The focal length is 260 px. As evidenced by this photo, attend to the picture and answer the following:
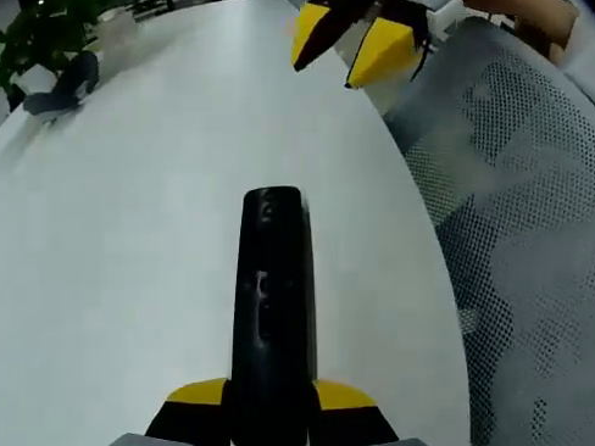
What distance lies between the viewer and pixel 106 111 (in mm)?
271

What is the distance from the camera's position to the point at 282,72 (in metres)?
0.300

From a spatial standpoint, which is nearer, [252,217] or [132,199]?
[252,217]

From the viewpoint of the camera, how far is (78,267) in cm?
14.8

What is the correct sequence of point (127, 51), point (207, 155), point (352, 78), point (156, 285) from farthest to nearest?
point (127, 51)
point (207, 155)
point (156, 285)
point (352, 78)

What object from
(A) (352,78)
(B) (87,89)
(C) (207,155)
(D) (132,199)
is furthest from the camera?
(B) (87,89)

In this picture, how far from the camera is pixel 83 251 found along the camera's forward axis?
0.156 m

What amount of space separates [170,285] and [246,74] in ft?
0.921

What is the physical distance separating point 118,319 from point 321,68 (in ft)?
1.187

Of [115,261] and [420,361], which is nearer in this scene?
[420,361]

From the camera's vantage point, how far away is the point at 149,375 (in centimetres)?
11.5

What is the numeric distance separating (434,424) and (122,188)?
299mm

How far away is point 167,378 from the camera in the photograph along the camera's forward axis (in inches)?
4.56

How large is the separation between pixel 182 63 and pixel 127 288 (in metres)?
0.375

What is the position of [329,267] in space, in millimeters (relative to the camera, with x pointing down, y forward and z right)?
(27, 158, 20)

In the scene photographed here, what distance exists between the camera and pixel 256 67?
310 millimetres

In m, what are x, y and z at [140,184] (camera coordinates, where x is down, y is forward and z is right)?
(-0.037, 0.192, -0.133)

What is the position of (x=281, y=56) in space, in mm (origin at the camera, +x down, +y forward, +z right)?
(-255, 335, -19)

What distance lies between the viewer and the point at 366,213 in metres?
0.181

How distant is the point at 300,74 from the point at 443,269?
0.912 feet

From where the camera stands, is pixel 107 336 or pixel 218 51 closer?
pixel 107 336

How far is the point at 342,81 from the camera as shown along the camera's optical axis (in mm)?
291

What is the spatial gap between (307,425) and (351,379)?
0.136 feet
